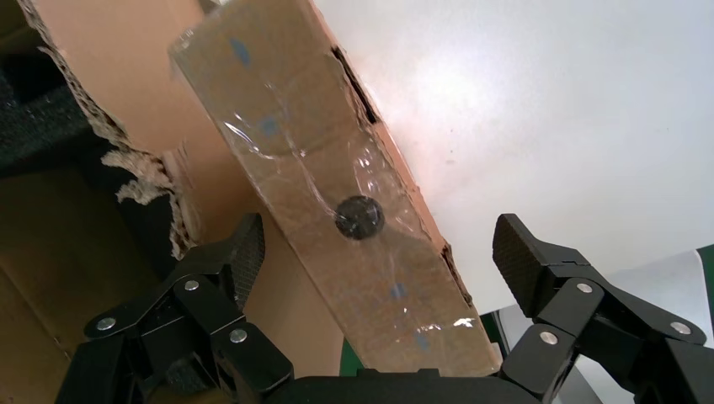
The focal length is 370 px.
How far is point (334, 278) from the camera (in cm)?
15.1
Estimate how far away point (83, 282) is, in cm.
42.5
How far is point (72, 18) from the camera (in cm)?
18.5
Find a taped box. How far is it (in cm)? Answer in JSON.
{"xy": [261, 61], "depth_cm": 12.7}
